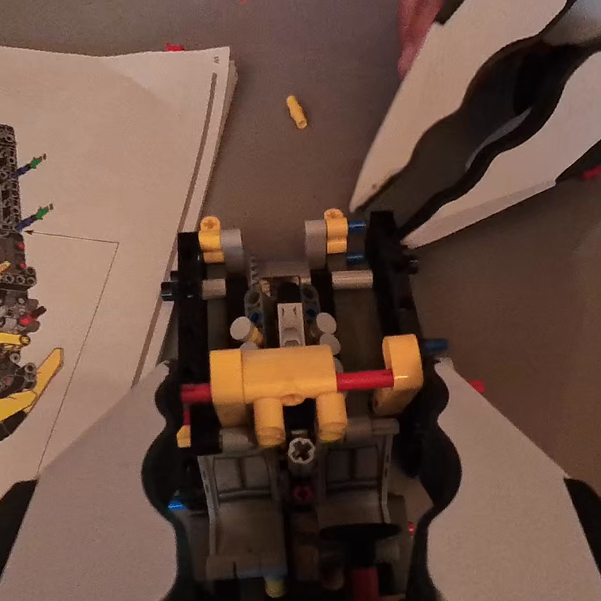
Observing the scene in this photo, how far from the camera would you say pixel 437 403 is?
120mm

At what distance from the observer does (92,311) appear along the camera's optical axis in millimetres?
214

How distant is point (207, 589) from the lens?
140 millimetres

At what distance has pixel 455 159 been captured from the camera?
25.7cm

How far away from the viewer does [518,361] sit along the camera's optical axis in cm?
20.2

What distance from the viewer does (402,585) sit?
13.6 cm

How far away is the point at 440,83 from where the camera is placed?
192mm

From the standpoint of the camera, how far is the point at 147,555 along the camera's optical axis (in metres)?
0.070

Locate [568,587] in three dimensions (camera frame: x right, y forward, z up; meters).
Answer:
(0.037, 0.064, -0.040)

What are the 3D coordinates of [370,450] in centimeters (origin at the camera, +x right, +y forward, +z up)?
(2.1, 14.7, -4.6)

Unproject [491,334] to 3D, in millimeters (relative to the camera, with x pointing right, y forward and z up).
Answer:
(78, 209, -16)

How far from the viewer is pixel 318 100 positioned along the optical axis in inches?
10.96
